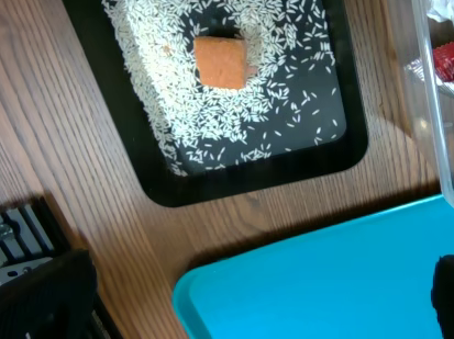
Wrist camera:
<question>Ignoring left-right and up-down, how far ahead of the fingers along the tool axis is the black tray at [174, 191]?
Options: 37.9 centimeters | 19.2 centimeters | 27.0 centimeters</question>
<answer>19.2 centimeters</answer>
<question>How far left/right must the TCP travel to sit in line with the black tray?
Options: left 8.0 centimeters | right 8.0 centimeters</question>
<answer>left 8.0 centimeters</answer>
